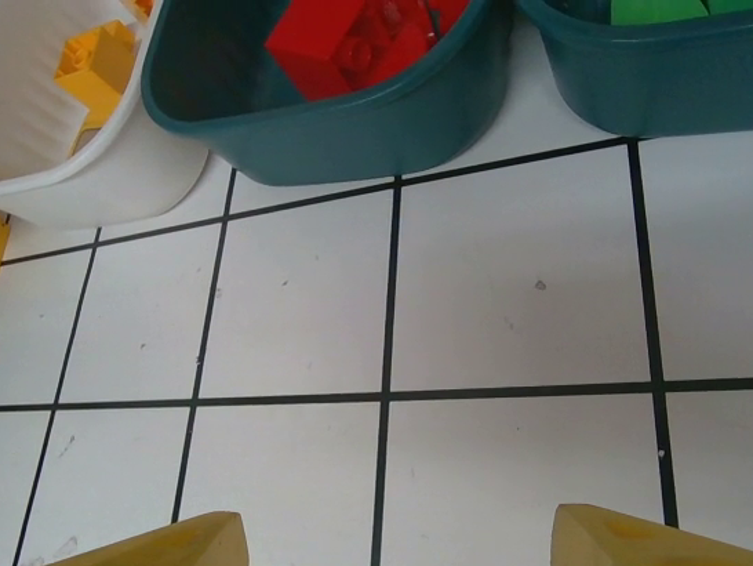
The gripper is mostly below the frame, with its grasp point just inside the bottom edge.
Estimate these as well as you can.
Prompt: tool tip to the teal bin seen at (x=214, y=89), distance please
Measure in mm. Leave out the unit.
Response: 260

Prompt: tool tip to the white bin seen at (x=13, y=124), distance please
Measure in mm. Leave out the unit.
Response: 388

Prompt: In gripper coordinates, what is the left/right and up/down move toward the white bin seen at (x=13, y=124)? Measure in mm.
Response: 241 to the left, 40 up

